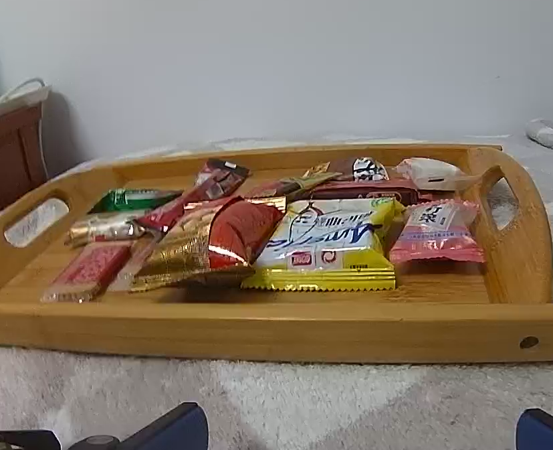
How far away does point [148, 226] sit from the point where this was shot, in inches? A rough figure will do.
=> ~12 in
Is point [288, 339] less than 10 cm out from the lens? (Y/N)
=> N
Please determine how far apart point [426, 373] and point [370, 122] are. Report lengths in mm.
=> ~554 mm
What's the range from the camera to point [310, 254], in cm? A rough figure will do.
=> ~25 cm
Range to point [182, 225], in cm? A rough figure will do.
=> ~25 cm
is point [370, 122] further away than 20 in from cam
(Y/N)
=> Y
